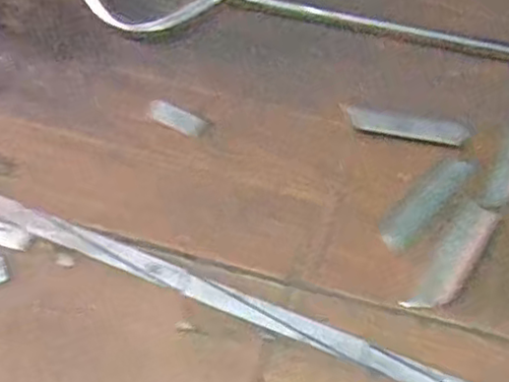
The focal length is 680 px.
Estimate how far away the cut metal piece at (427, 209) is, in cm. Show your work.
Edge pixels: (467, 160), (385, 245)
Real size ≈ 12.6 cm
Apparent size = √((467 − 385)² + (245 − 160)²) = 118 px
Distance from the camera = focal length × real size / apparent size = 680 × 12.6 / 118 = 72.6 cm
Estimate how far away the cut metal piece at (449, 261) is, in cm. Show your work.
Edge pixels: (483, 207), (420, 309)
Real size ≈ 12.4 cm
Apparent size = √((483 − 420)² + (309 − 207)²) = 120 px
Distance from the camera = focal length × real size / apparent size = 680 × 12.4 / 120 = 70.3 cm
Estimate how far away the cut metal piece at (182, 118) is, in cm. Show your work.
Edge pixels: (148, 106), (205, 130)
Real size ≈ 7.0 cm
Apparent size = √((205 − 148)² + (130 − 106)²) = 62 px
Distance from the camera = focal length × real size / apparent size = 680 × 7.0 / 62 = 76.8 cm
